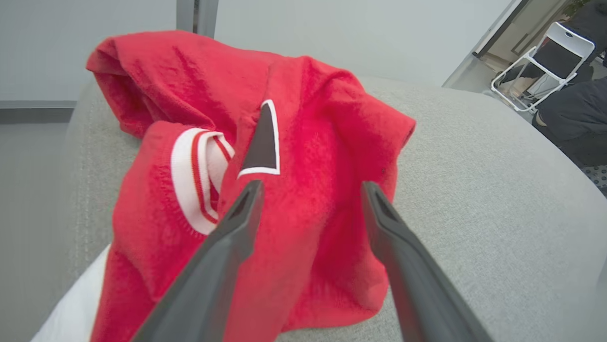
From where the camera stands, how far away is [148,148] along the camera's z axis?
132 millimetres

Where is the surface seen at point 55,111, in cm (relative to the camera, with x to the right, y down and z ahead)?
(-60.3, -14.3, 56.8)

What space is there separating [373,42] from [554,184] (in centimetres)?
56.4

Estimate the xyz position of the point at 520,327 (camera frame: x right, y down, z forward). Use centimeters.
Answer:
(19.8, 14.3, 21.6)

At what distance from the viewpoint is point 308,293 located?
153mm

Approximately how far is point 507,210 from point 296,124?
0.338m

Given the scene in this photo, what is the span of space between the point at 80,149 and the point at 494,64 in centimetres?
415.4

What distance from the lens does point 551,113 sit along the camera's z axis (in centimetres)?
146.0

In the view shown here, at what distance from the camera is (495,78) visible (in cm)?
246.1

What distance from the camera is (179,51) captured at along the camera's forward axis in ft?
0.534

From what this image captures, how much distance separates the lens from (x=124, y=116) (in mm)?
187

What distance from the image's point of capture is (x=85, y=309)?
0.137 metres

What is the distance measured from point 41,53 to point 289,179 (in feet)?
2.073

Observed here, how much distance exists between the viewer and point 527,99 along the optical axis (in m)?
2.538

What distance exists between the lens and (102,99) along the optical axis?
24.5 cm

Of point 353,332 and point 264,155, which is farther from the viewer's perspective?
point 353,332

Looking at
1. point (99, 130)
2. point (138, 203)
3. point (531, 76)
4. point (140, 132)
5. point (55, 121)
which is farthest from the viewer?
point (531, 76)

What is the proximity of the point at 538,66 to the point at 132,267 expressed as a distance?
318.9 cm

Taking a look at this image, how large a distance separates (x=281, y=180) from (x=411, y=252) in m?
0.065

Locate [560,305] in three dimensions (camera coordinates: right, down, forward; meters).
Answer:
(0.283, 0.148, 0.256)

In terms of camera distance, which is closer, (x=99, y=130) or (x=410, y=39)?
(x=99, y=130)

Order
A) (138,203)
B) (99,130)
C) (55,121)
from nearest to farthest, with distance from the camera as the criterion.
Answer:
(138,203)
(99,130)
(55,121)

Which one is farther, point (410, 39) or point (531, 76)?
point (531, 76)
